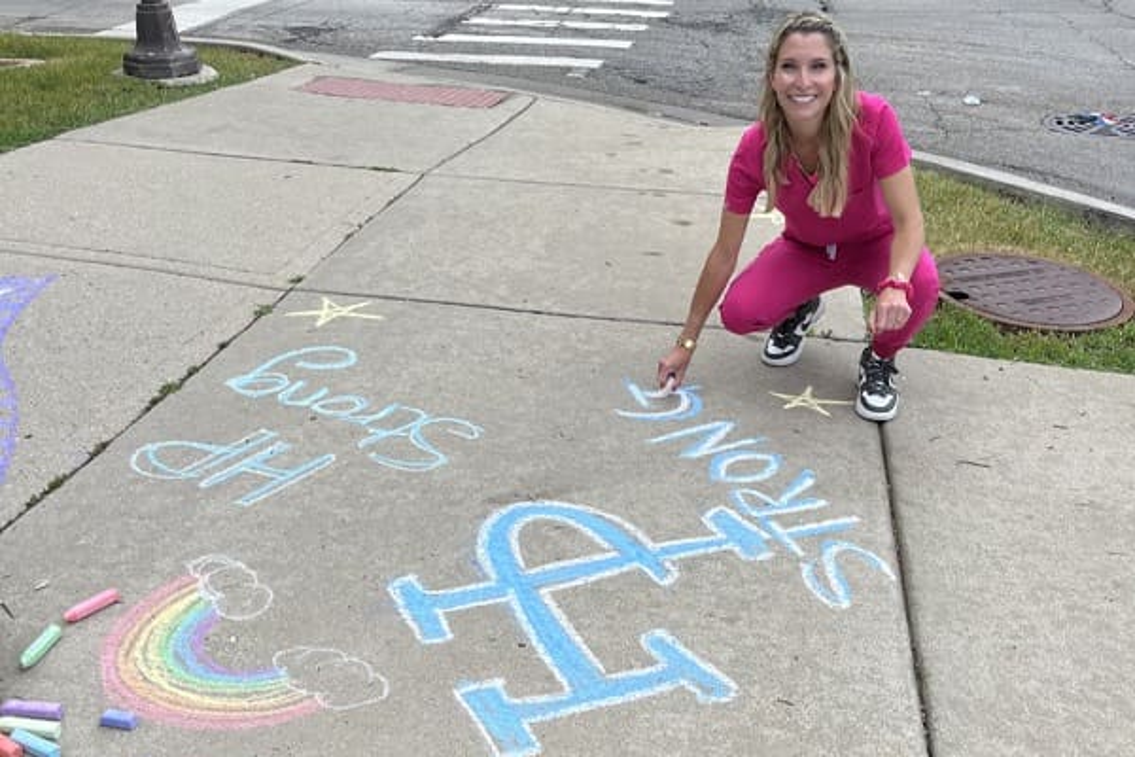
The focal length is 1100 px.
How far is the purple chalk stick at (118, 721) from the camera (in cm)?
220.1
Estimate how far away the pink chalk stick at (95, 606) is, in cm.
252.7
